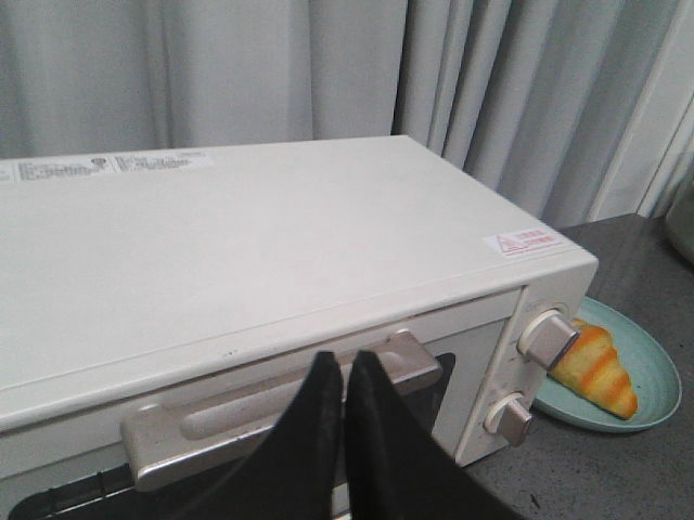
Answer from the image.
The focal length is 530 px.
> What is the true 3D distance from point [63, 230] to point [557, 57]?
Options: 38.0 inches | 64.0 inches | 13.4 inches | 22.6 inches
22.6 inches
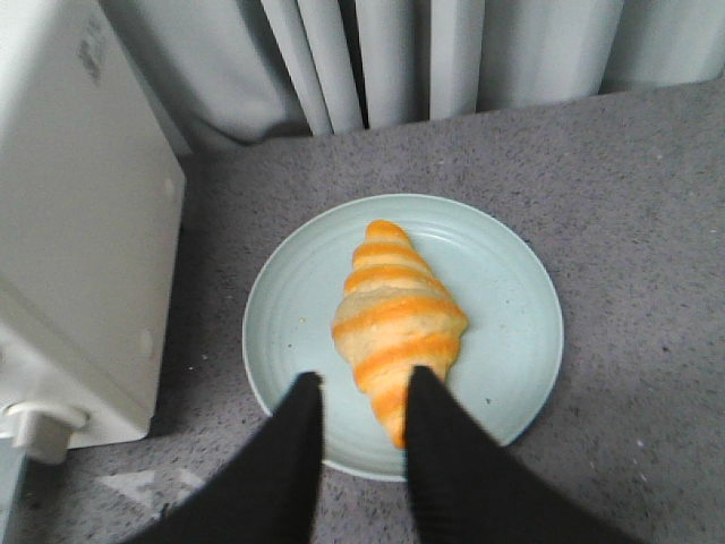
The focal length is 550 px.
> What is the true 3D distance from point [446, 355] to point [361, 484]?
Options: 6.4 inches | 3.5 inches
3.5 inches
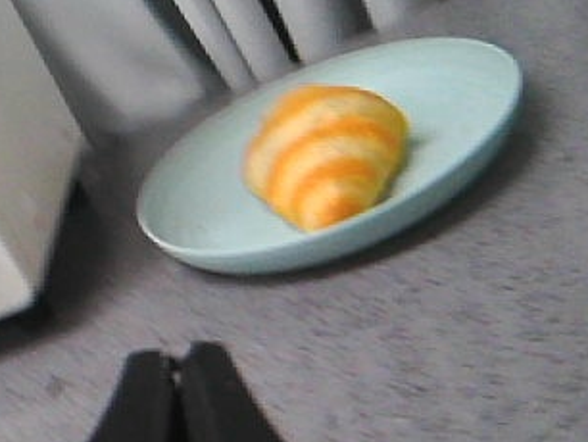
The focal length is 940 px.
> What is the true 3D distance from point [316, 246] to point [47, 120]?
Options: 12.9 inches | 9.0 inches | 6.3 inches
9.0 inches
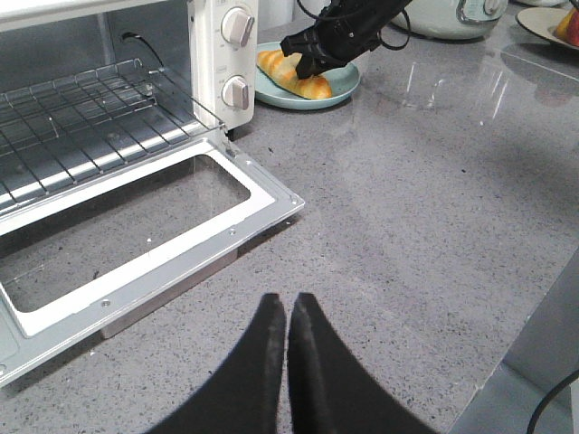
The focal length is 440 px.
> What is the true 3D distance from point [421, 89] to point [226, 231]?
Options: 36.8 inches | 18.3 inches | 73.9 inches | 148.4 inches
18.3 inches
